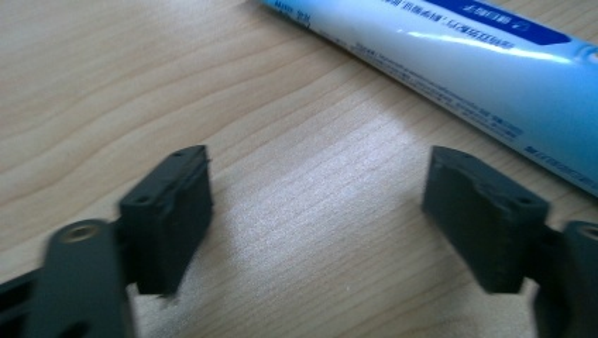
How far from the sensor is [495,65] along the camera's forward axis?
0.321ft

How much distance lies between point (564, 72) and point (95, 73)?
0.17 metres

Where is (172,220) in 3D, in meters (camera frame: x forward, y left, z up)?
(0.069, 0.029, -0.012)

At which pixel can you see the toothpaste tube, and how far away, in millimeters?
(452,64), 104 millimeters

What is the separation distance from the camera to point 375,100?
4.94 inches

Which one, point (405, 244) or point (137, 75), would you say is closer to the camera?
point (405, 244)

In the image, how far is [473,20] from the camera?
103mm

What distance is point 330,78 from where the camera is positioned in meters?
0.13

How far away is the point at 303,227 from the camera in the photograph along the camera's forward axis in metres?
0.10

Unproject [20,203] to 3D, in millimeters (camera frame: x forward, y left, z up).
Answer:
(107, 98, -12)

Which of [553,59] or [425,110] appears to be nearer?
[553,59]

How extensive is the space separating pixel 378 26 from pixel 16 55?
0.505ft

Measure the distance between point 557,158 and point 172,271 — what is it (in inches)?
4.71

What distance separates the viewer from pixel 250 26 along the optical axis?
0.14m

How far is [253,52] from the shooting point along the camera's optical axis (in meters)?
0.13

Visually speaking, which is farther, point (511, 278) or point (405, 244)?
point (405, 244)

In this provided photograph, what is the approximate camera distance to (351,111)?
123mm
